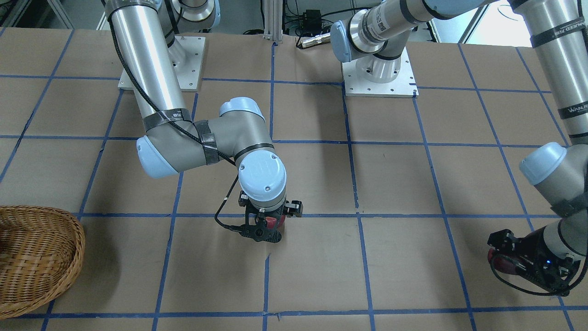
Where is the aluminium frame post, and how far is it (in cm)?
(273, 10), 109.2 cm
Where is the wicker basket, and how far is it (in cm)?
(42, 249), 76.2 cm
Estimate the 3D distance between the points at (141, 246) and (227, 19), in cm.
192.4
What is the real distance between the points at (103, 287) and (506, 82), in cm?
139.8
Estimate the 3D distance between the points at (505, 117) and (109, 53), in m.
1.370
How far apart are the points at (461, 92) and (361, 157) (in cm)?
46.8
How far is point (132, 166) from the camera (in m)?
0.907
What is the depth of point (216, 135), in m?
0.545
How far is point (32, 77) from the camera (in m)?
1.047
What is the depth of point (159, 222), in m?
0.831
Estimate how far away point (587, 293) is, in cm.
79.2
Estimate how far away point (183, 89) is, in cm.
104.7
